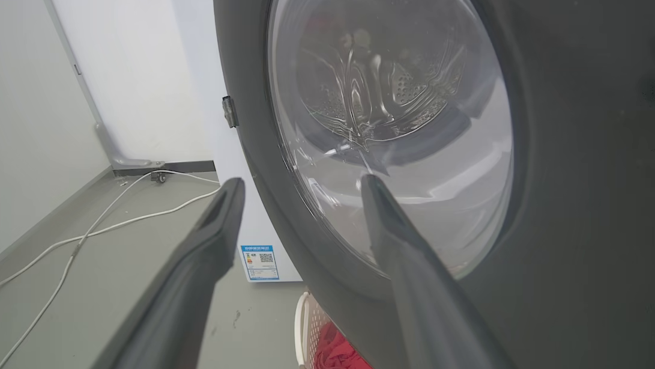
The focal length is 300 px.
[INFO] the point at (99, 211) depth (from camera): 40.4 in
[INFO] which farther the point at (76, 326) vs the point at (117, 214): the point at (117, 214)
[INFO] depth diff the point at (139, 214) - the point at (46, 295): 10.7 in
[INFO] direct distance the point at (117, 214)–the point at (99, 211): 3.3 in
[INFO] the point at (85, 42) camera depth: 36.6 in
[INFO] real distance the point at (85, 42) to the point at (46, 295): 32.2 in
